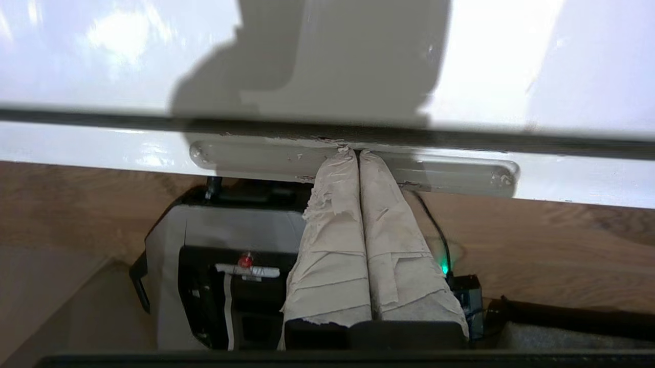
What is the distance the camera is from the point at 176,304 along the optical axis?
73.9cm

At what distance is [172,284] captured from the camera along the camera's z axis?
2.338 feet

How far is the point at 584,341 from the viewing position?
71.7 centimetres

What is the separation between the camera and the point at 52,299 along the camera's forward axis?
0.828 m
